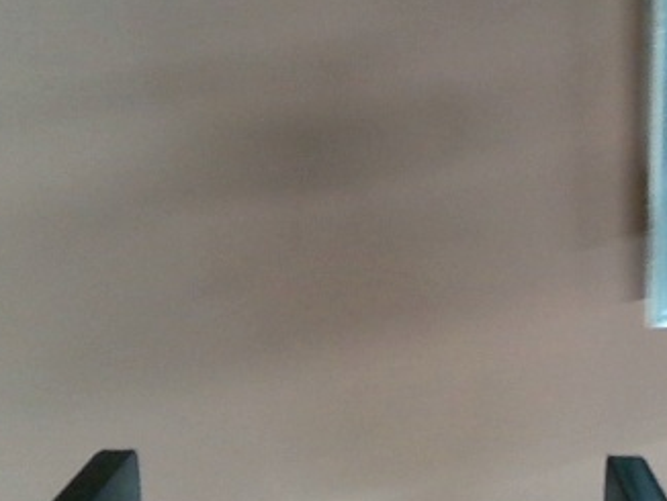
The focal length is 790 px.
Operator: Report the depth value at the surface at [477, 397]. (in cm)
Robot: 45.7 cm
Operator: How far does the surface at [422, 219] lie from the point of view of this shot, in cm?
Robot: 39.2 cm
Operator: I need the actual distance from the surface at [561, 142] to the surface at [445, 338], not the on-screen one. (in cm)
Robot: 12.6 cm
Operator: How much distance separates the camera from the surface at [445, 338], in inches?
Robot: 17.0 in
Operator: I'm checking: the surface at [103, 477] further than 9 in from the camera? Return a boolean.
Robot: false
